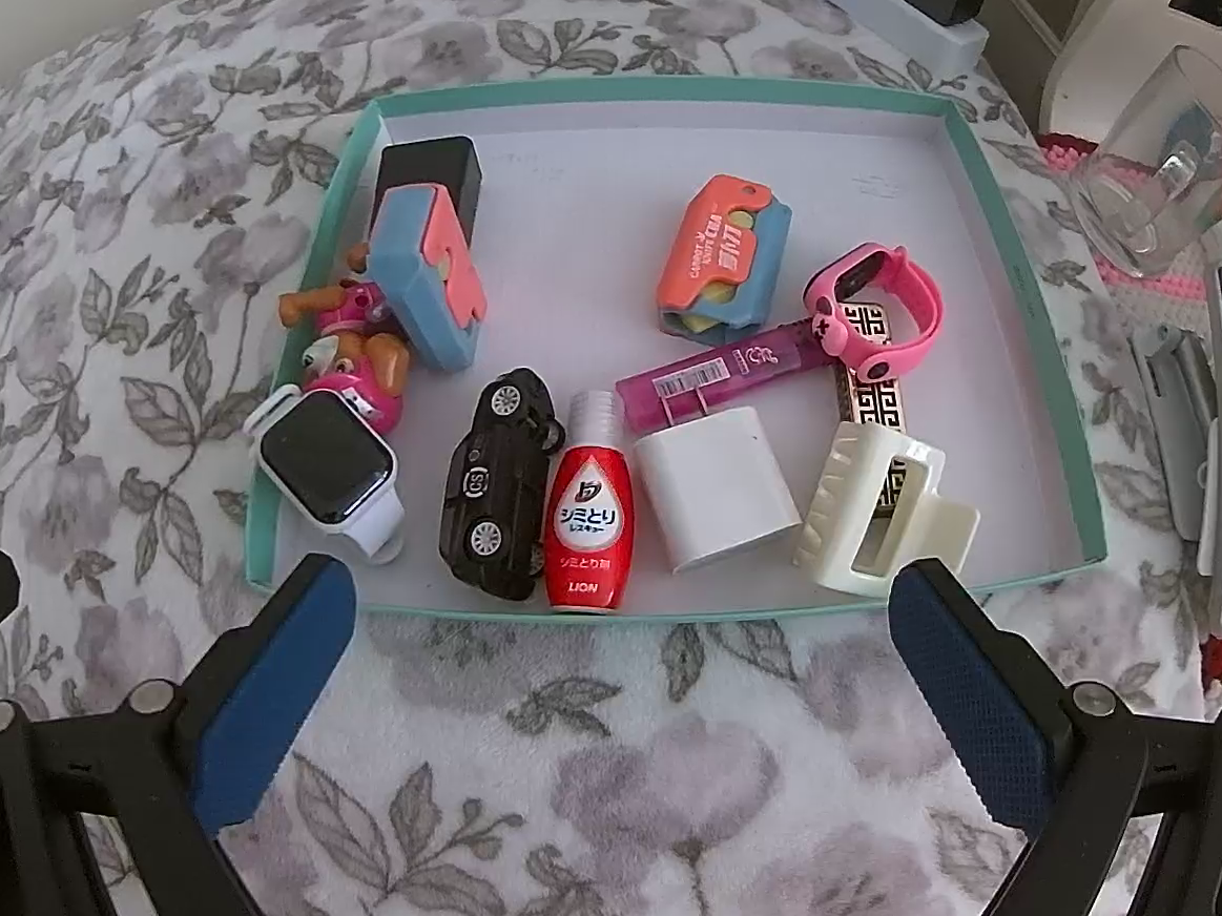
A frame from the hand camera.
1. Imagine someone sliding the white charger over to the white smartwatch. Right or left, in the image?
Left.
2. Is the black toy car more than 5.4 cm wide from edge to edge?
No.
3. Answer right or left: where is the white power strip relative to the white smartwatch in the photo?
Right.
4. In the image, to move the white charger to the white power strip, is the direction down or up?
Up.
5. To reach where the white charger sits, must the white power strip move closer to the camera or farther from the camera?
Closer.
